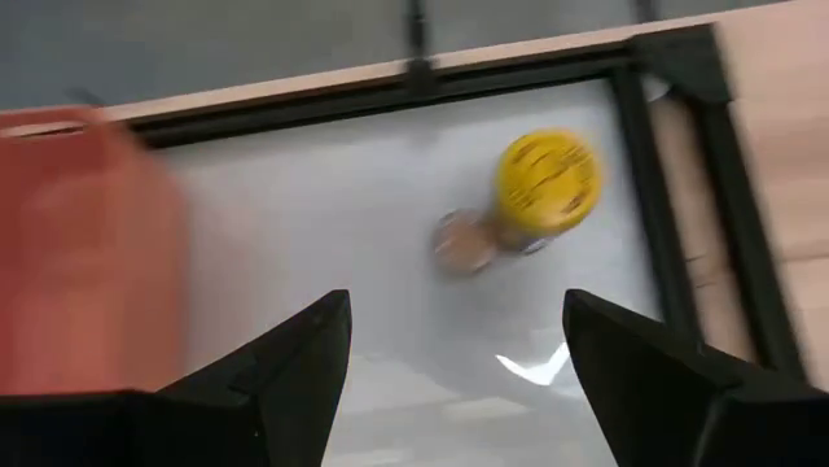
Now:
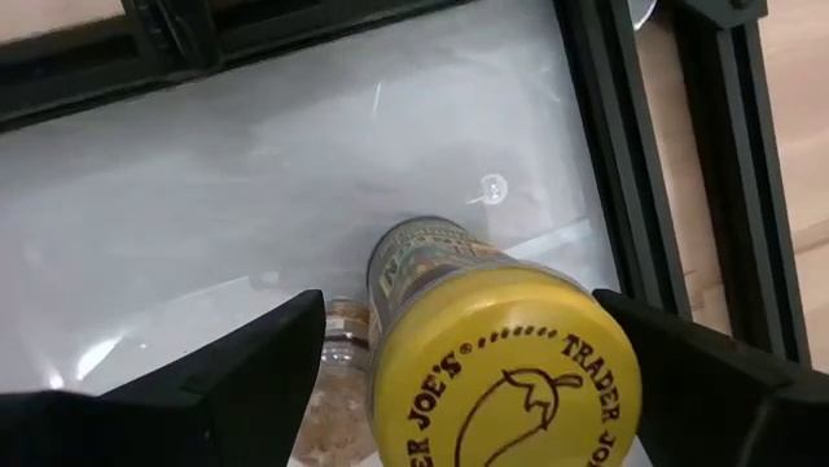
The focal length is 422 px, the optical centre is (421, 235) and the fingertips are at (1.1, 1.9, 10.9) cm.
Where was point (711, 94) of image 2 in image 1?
[710, 144]
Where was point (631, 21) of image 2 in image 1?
[645, 97]
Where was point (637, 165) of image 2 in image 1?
[659, 182]
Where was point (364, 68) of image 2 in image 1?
[507, 109]
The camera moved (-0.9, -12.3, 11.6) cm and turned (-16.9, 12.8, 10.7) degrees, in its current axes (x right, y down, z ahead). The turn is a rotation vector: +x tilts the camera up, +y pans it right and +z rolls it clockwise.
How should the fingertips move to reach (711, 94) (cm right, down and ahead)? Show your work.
Same point in image 1: (710, 144)
Lens distortion: small
Corrected for the turn = (710, 144) rotated by (16.9, -12.8, -10.7) degrees = (582, -26)
Parallax in x = 582 - 711 = -129 px
Pixels from centre = 582 - 421 = 161 px
Depth = (focal length * move right - pixels from centre * move ahead) / parallax = (422 * (-0.9) - 161 * 11.6) / (-129) = (-379.8 - 1867.6) / (-129) = -2247.4 / (-129) = 17.4 cm
Right of the camera ~ 12.1 cm
Down from the camera ~ -5.9 cm
Offset = (right, down, depth) - fingertips = (12.1, -5.9, 17.4) - (1.1, 1.9, 10.9) = (11.0, -7.8, 6.5) cm
Between the fingers? no
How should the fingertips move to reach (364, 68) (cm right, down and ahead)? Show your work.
Same point in image 1: (507, 109)
Lens distortion: small
Corrected for the turn = (507, 109) rotated by (16.9, -12.8, -10.7) degrees = (376, -48)
Parallax in y = -48 - 68 = -116 px
Pixels from centre = -48 - 235 = -283 px
Depth = (focal length * move down - pixels from centre * move ahead) / parallax = (422 * (-12.3) - (-283) * 11.6) / (-116) = (-5190.6 - (-3282.8)) / (-116) = -1907.8 / (-116) = 16.4 cm
Right of the camera = (x - centre x) * depth / focal length = (364 - 421) * 16.4 / 422 = -2.2 cm
Down from the camera = (y - centre y) * depth / focal length = (68 - 235) * 16.4 / 422 = -6.5 cm
Offset = (right, down, depth) - fingertips = (-2.2, -6.5, 16.4) - (1.1, 1.9, 10.9) = (-3.3, -8.4, 5.5) cm
Between the fingers? no
